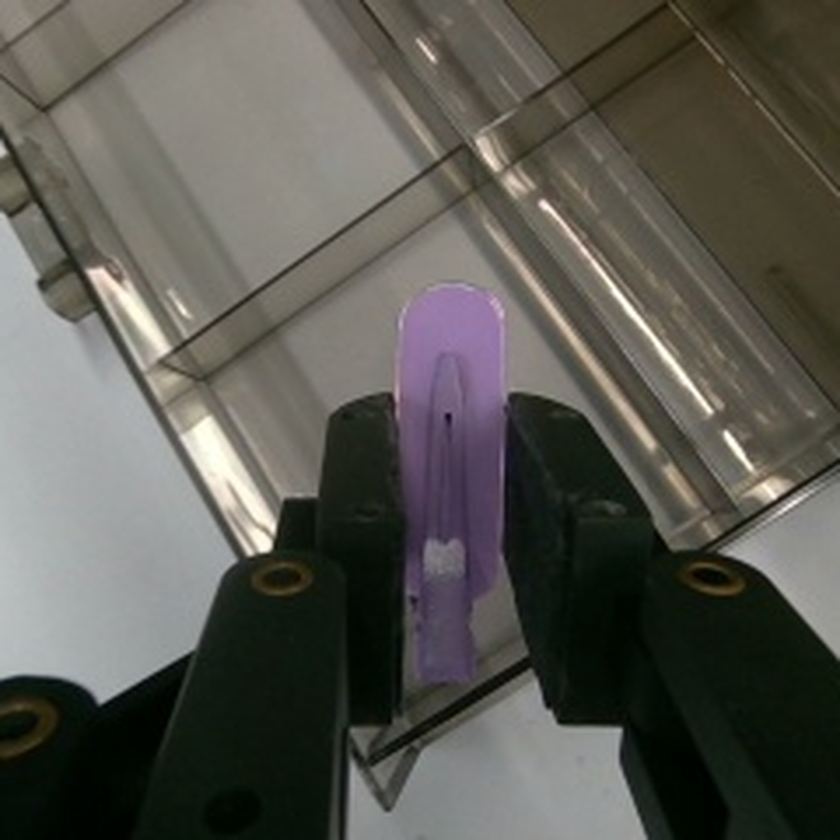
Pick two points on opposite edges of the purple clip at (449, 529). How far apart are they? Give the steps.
Physical span ≈ 4.8 cm
Edges: (449, 285), (449, 680)
Span in pixels = 680 - 285 = 395 px
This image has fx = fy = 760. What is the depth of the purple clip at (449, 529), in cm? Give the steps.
Distance = focal length × physical span / span in pixels = 760 × 4.8 / 395 = 9.2 cm
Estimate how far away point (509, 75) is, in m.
0.145
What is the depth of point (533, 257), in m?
0.139
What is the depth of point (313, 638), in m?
0.063
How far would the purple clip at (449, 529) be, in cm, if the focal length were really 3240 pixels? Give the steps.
Distance = focal length × physical span / span in pixels = 3240 × 4.8 / 395 = 39.4 cm
